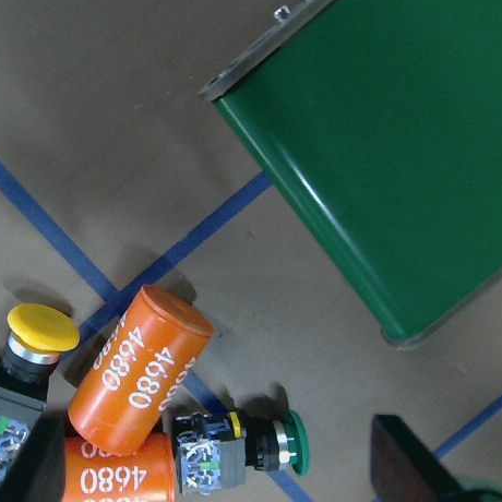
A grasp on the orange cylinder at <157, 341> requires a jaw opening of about 4.1 cm.
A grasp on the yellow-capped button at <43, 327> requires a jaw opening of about 3.6 cm.
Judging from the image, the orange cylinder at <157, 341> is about 8.2 cm long.
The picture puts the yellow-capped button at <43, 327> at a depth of 25.9 cm.
